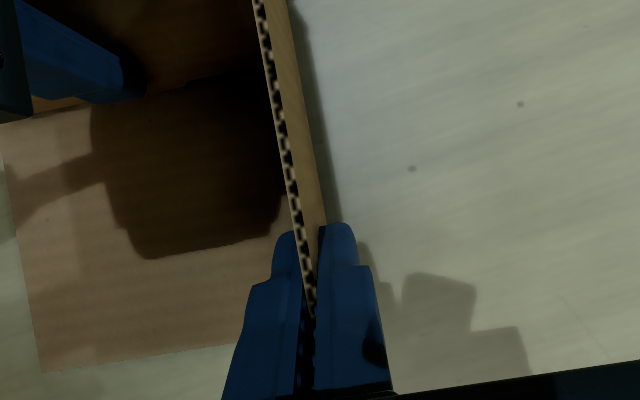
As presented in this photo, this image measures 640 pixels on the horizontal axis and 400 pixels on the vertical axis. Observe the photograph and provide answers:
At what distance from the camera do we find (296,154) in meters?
0.13

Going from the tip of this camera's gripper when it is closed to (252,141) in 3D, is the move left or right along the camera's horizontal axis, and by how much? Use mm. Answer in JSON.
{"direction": "left", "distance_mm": 28}

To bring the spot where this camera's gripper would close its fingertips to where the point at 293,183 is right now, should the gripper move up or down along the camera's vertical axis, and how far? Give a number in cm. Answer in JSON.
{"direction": "up", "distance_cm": 2.2}

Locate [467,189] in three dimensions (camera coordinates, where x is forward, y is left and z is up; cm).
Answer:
(18.5, -6.0, 0.4)

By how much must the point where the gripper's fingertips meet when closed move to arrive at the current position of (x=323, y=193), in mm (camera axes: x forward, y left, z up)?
(38, -2, 20)

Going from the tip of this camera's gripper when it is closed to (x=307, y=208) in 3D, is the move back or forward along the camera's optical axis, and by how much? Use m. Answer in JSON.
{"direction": "back", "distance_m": 0.023}

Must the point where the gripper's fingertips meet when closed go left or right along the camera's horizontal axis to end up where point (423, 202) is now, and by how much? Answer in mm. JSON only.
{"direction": "right", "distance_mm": 43}

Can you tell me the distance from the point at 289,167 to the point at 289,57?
5.7 centimetres

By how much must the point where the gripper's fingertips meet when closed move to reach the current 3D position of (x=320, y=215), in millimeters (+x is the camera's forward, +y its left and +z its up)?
(12, 0, 12)

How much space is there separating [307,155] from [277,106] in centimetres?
4.1

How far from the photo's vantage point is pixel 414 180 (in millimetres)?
187

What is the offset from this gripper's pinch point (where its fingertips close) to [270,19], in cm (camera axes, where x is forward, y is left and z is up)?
(-2.9, 1.3, 6.6)

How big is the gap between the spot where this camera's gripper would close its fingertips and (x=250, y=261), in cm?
4.9

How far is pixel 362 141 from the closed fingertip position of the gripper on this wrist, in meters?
0.06

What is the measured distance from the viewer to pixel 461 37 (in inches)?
7.26

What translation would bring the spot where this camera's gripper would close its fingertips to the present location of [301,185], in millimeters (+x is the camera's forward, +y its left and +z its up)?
(-27, 5, 22)

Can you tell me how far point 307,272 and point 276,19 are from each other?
0.251 feet

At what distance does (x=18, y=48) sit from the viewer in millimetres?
89

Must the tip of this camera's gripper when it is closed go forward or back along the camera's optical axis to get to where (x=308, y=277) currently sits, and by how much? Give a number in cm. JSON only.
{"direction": "back", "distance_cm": 3.6}

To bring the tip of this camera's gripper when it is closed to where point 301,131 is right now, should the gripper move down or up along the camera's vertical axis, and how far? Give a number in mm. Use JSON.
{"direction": "up", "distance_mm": 40}
